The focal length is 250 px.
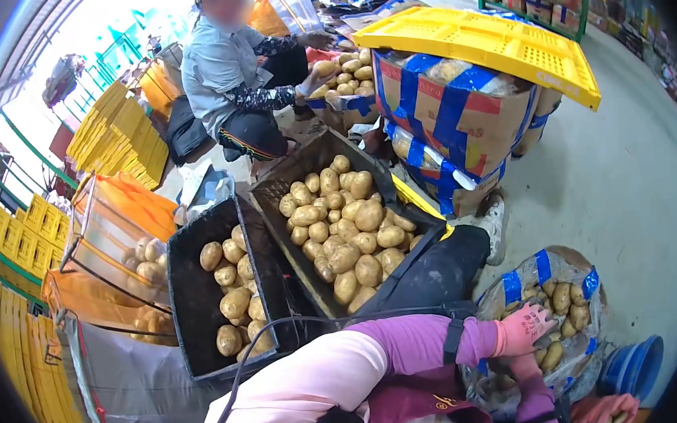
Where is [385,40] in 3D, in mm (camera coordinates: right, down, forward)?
(113, -411, 475)

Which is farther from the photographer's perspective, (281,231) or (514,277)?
(281,231)

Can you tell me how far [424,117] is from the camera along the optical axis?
518 millimetres

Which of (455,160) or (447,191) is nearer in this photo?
(455,160)

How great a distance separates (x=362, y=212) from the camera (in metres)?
0.783

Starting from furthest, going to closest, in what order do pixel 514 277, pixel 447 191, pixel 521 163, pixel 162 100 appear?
pixel 162 100 > pixel 521 163 > pixel 447 191 > pixel 514 277

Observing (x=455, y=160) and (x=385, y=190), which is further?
(x=385, y=190)

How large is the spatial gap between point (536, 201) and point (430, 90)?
0.726 metres

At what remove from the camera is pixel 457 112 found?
0.435 m

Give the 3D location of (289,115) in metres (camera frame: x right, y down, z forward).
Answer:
(-0.296, -0.572, 1.358)

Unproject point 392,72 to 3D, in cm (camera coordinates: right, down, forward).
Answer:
(12.5, -31.9, 48.5)

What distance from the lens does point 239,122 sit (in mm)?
736

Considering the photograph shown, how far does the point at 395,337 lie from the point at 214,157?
1523 mm

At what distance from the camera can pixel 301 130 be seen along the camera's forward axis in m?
1.277

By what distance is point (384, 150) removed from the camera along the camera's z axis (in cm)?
97.3

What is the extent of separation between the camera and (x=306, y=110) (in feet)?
4.227

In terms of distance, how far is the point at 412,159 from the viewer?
2.268 ft

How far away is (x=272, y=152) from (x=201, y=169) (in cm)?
44.6

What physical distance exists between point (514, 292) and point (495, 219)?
0.307 m

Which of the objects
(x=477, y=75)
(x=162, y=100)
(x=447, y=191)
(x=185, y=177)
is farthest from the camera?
(x=162, y=100)

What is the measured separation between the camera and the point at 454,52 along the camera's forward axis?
15.14 inches

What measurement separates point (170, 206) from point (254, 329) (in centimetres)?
78.1

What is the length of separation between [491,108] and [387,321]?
1.418 ft
